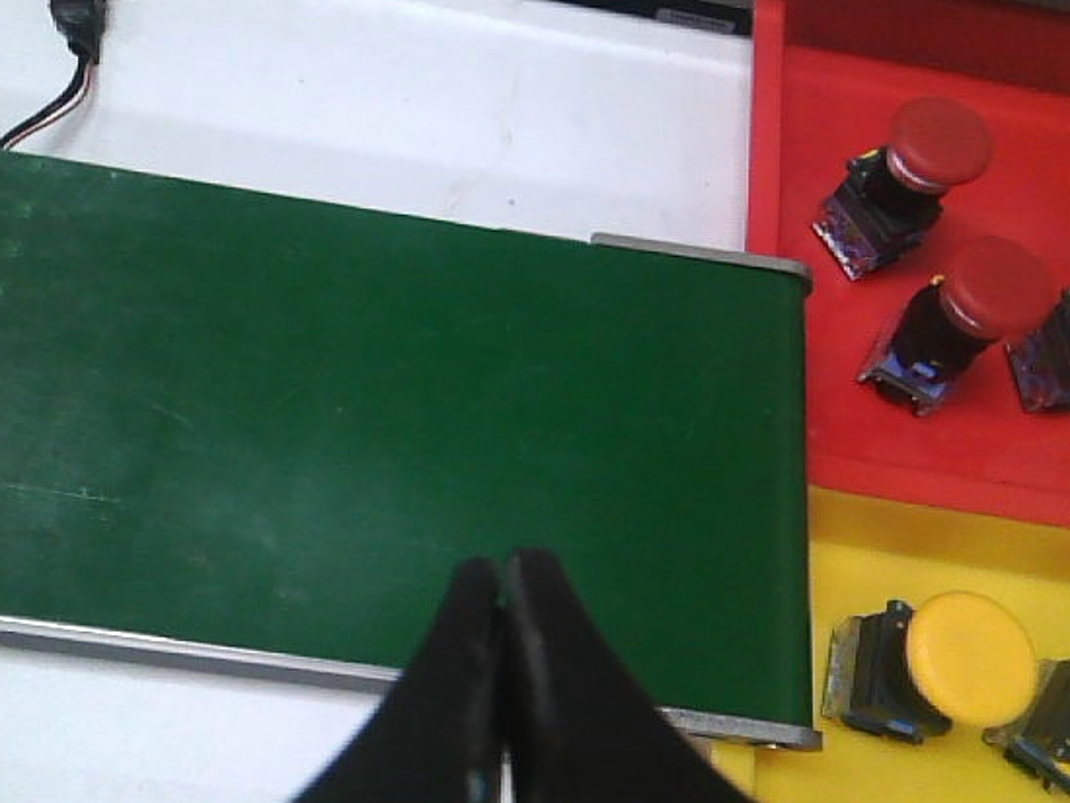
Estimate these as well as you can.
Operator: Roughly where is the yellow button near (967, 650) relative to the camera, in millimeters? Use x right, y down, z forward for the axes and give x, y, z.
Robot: (135, 81, 279)
